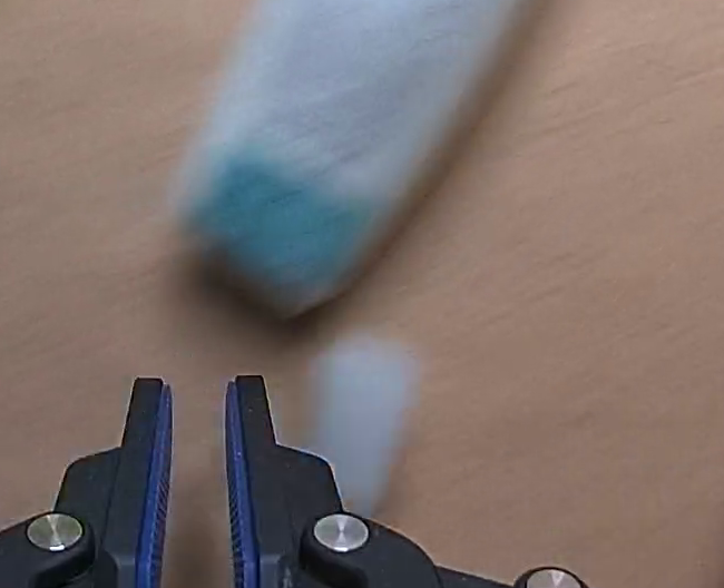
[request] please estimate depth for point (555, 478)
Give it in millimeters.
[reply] 145 mm
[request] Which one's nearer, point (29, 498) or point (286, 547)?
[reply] point (286, 547)
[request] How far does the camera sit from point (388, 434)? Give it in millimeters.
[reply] 146 mm
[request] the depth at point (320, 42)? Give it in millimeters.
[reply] 128 mm
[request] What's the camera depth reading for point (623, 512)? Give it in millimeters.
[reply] 142 mm
